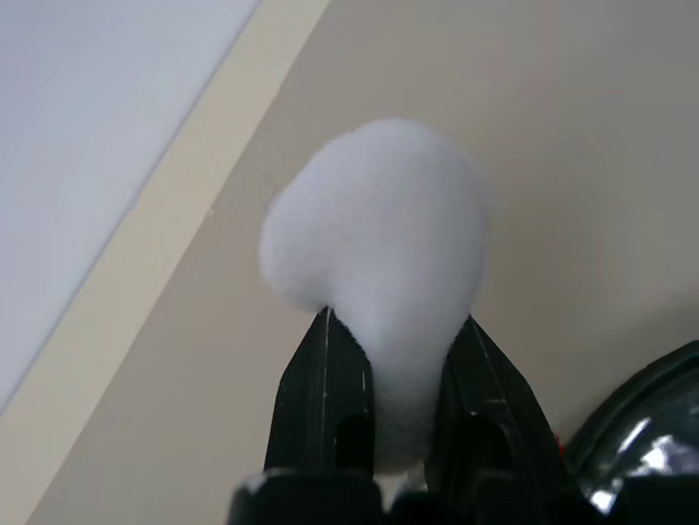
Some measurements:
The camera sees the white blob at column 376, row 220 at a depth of 7.3cm.
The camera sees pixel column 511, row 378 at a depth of 6.4cm.
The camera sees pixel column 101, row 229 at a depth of 47.9cm.
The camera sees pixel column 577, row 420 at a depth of 14.0cm.
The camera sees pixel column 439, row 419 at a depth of 6.6cm.
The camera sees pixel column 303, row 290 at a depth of 6.9cm.
